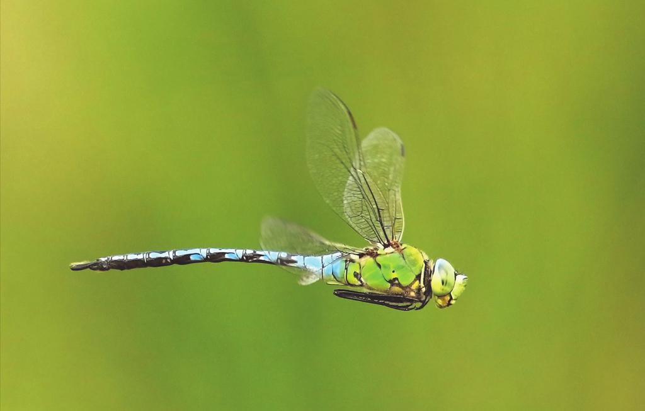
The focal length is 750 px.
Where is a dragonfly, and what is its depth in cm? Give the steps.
Pixel: (357, 204)
Edge pixels: (70, 266), (463, 275)
Size in pixels = sqrt((463 - 70)^2 + (275 - 266)^2) = 393 px
True size: about 7.5 cm
Depth = focal length * true size / size in pixels = 750 * 7.5 / 393 = 14.3 cm
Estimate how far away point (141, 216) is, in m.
0.152
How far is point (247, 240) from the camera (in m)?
0.155
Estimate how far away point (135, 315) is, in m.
0.148
